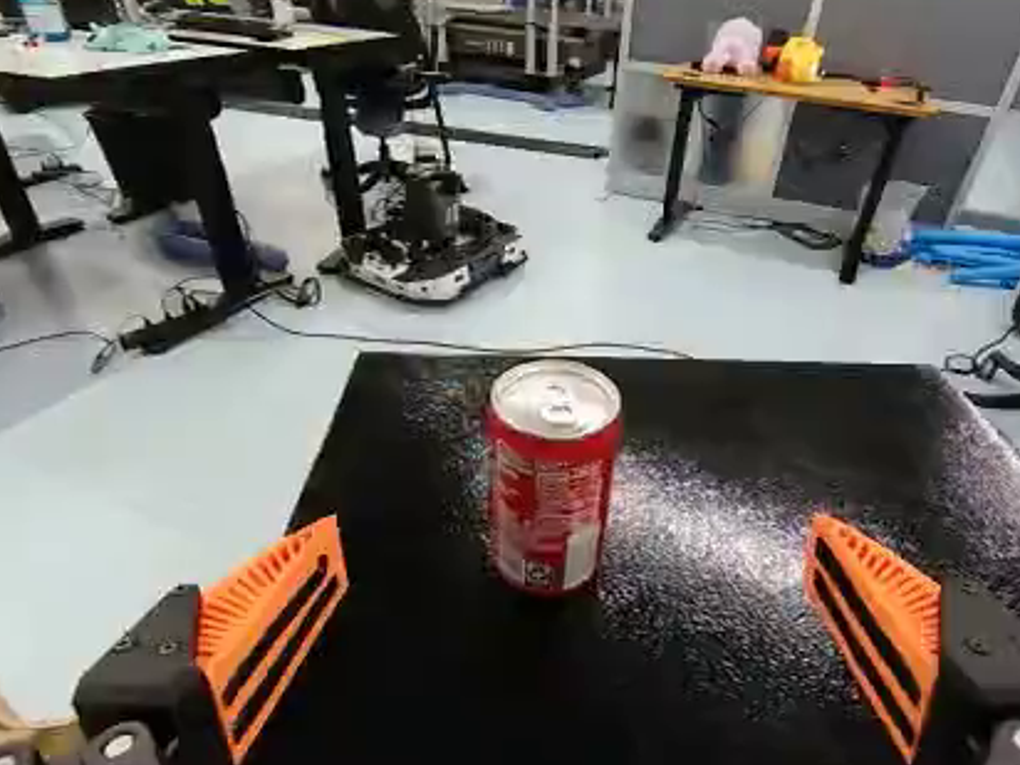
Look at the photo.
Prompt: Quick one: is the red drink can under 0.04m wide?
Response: No

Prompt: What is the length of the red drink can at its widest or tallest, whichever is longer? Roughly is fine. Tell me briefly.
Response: At its longest, the red drink can measures roughly 0.1m.

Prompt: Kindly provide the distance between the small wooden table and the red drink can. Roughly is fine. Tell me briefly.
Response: The small wooden table and the red drink can sit about 2.5m from each other.

